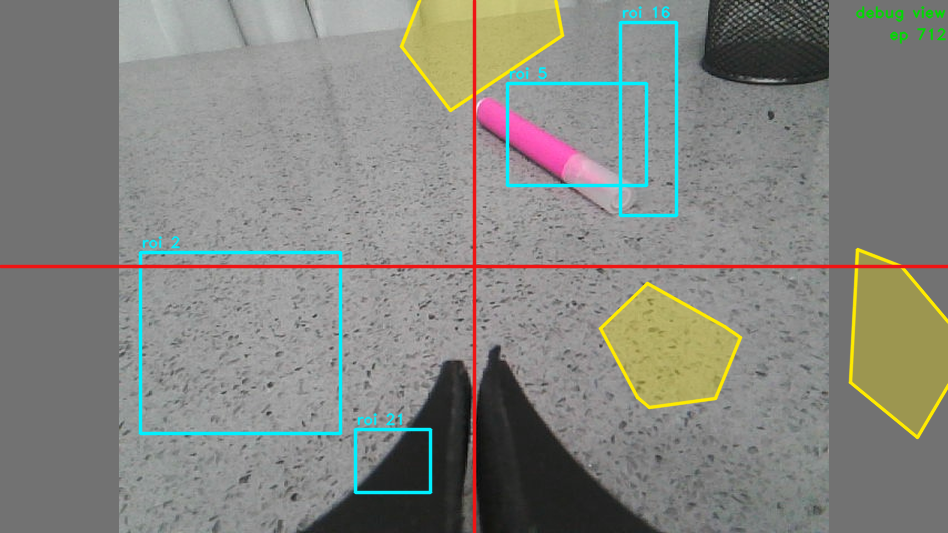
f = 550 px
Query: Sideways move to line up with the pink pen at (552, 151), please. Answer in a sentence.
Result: To line the gripper up with the pink pen at (552, 151), it needs to move 1.6 inches right.
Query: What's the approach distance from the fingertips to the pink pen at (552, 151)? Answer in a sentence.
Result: The pink pen at (552, 151) lies ahead of the gripper tips, along the gripper axis, by 6.7 inches.
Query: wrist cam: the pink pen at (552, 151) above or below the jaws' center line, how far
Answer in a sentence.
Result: The vertical component of the pink pen at (552, 151)'s offset from the gripper axis, in the wrist image, is 0.8 inches up.
